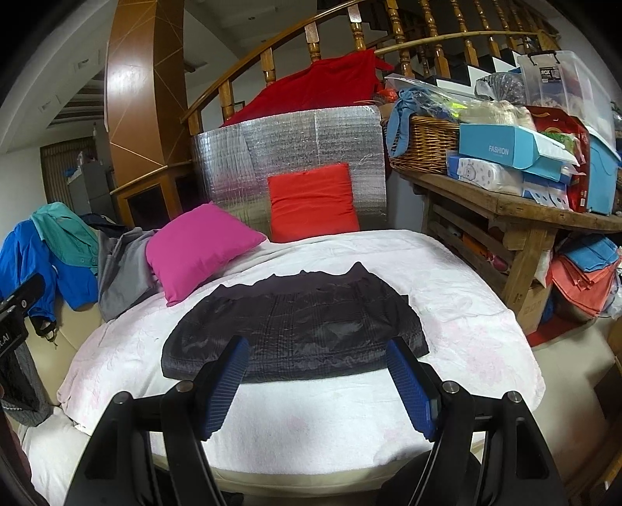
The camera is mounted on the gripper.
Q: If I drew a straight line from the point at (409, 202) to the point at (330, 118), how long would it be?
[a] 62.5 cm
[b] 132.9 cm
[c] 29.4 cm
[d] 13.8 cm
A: a
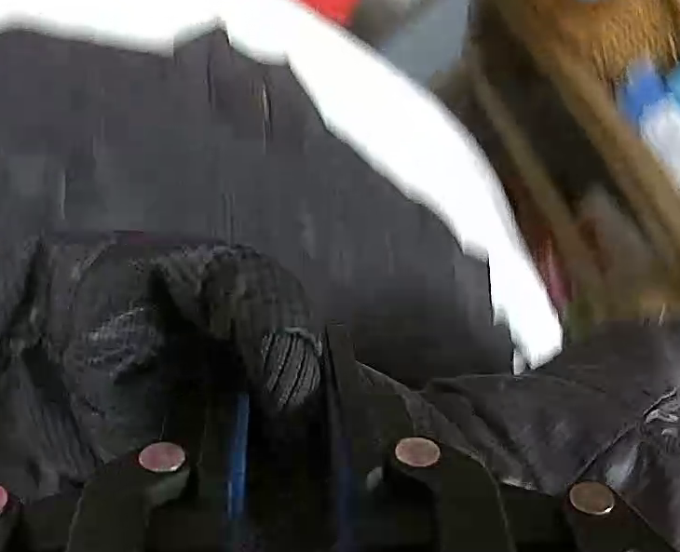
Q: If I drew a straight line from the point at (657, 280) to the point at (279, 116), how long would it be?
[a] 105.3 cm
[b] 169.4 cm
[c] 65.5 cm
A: c
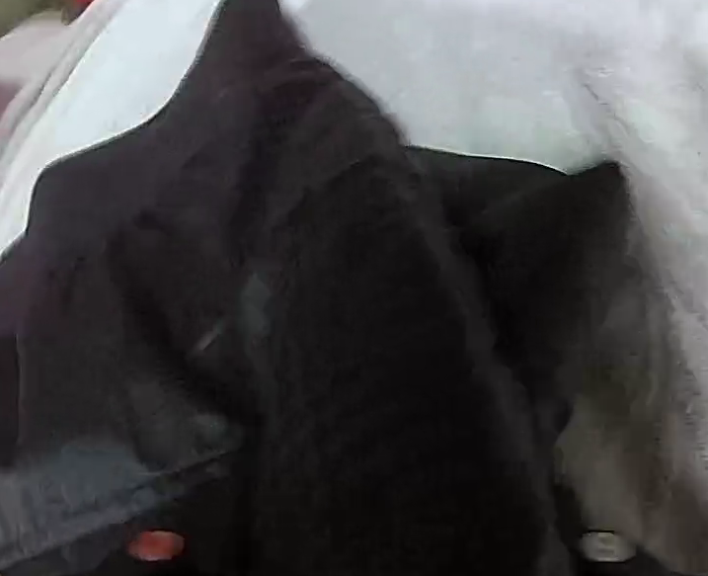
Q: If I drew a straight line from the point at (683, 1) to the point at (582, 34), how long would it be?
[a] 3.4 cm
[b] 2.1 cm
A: a
